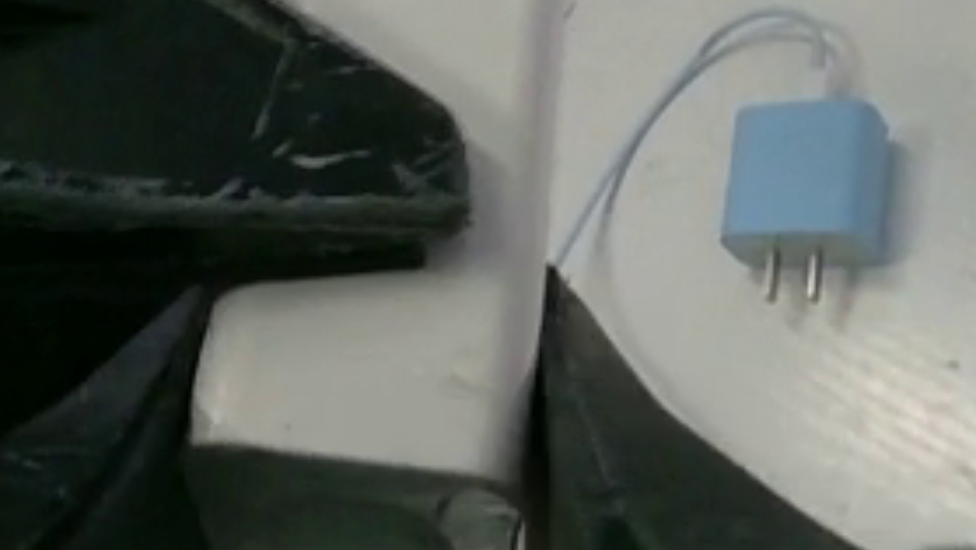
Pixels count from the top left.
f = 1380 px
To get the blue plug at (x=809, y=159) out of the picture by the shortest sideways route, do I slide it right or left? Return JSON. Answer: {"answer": "right"}
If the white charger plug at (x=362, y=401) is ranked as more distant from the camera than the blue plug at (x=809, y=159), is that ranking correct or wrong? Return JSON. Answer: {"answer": "wrong"}
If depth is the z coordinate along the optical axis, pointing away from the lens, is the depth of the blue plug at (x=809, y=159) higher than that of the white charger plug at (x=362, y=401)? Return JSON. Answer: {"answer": "yes"}
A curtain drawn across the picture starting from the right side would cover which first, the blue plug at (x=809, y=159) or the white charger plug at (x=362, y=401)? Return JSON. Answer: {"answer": "the blue plug"}
